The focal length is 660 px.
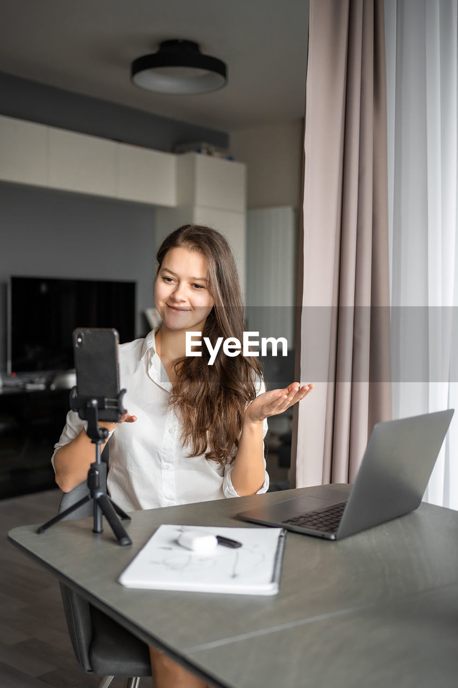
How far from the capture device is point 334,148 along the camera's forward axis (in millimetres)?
1812

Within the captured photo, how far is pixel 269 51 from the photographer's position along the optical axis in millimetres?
3973

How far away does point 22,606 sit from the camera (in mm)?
2459

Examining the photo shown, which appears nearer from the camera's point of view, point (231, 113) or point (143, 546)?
point (143, 546)

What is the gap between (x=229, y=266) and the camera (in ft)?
5.28

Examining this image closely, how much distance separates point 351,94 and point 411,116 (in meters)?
0.19

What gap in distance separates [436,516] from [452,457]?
0.62 meters

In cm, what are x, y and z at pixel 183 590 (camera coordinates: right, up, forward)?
(-6, -31, 83)

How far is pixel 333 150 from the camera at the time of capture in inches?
71.3

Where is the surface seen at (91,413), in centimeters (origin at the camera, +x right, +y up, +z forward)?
(-22, -11, 106)

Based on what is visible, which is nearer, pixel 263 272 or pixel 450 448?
pixel 450 448

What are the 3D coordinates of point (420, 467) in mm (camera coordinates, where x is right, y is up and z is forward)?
(336, -217, 1161)

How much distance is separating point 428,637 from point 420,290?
125cm

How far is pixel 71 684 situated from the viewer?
1934 mm

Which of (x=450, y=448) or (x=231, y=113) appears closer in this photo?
(x=450, y=448)

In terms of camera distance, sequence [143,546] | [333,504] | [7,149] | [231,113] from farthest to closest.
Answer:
[231,113]
[7,149]
[333,504]
[143,546]

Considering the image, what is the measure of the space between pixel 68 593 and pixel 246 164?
512cm

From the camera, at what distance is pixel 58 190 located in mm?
4453

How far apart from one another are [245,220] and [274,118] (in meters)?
0.86

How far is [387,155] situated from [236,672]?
1.58 m

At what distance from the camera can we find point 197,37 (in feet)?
12.4

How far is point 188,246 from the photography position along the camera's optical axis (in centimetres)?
159

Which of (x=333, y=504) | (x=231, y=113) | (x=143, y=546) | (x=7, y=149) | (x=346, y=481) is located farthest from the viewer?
(x=231, y=113)
